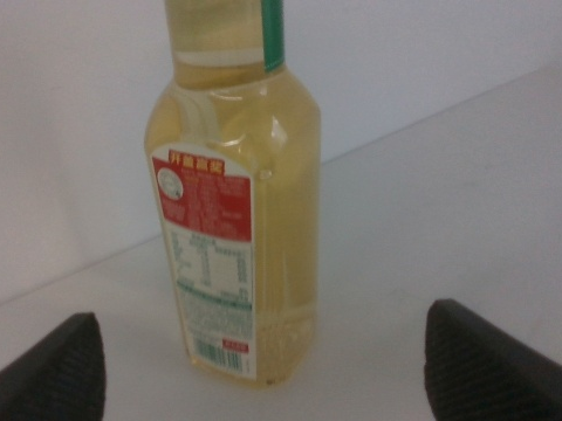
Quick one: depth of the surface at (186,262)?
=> 215 mm.
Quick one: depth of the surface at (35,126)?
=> 273 mm.
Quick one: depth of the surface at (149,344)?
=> 286 mm.
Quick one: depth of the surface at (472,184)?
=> 416 mm.
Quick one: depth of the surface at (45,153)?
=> 282 mm.
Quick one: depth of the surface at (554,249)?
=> 345 mm.
